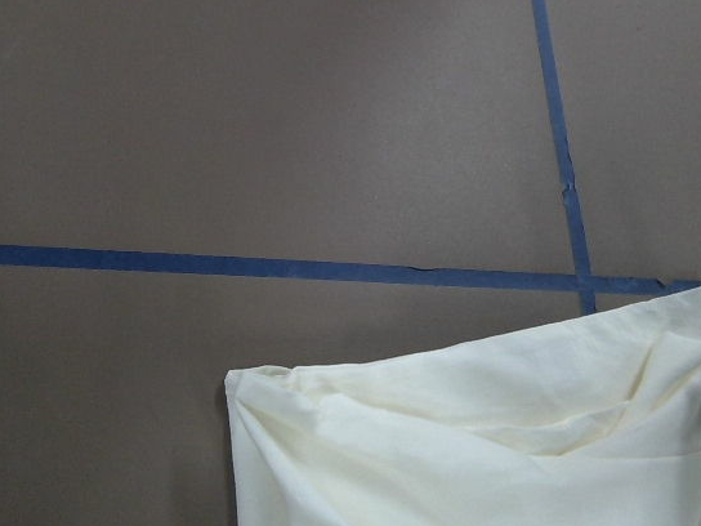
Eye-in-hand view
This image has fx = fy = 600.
Estimate, in the real 3D scene, the distance from the spot at pixel (62, 99) to the spot at pixel (412, 236).
20.3 cm.
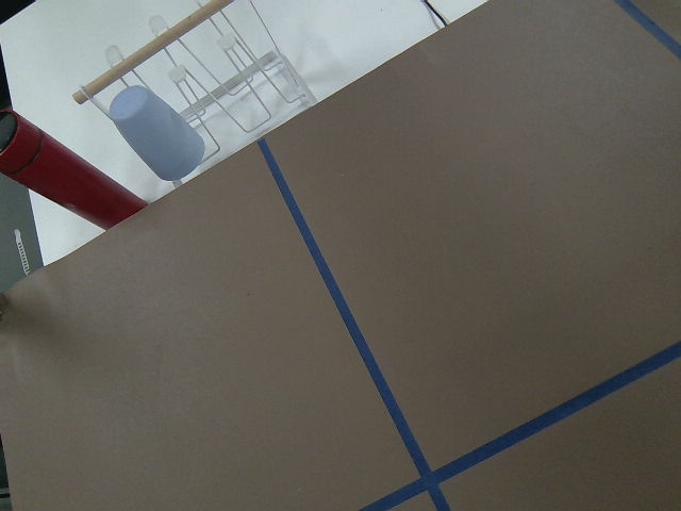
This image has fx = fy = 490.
Estimate, in the real 3D scene, the distance from the spot at pixel (593, 164) to the spot at pixel (512, 78).
12.6 cm.
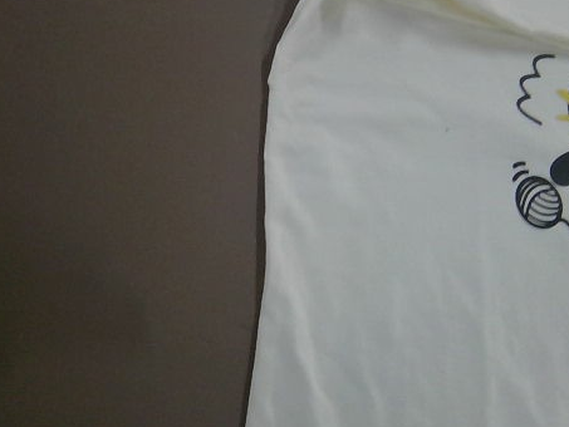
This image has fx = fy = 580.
Estimate, in the real 3D scene, the distance from the spot at pixel (189, 291) to the spot at pixel (182, 216).
3.4 cm.
